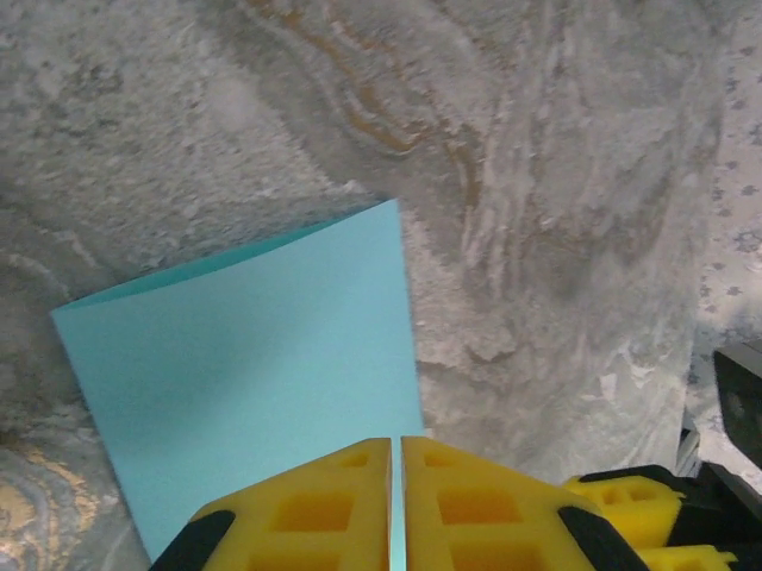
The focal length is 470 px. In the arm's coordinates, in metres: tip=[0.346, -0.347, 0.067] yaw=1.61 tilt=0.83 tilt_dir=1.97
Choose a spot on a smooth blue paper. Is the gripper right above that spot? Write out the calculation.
Smooth blue paper: at (229, 368)
Where the gripper would land: (265, 393)
Offset right in the picture ≈ -0.011 m
Offset up in the picture ≈ 0.009 m
Picture right, in the arm's axes = (cos(yaw), sin(yaw)) = (cos(1.61), sin(1.61)) = (-0.039, 0.999)
Picture up, in the arm's axes = (-sin(yaw), cos(yaw)) = (-0.999, -0.039)
Move = offset right × picture right + offset up × picture up = -0.011 × (-0.039, 0.999) + 0.009 × (-0.999, -0.039) = (-0.009, -0.011) m
New position = tip + move = (0.346, -0.347) + (-0.009, -0.011) = (0.337, -0.358) m
Distance to move = √((-0.009)² + (-0.011)²) = 0.014 m
Lined up (within 0.02 m)? 0.014 < 0.02, so yes
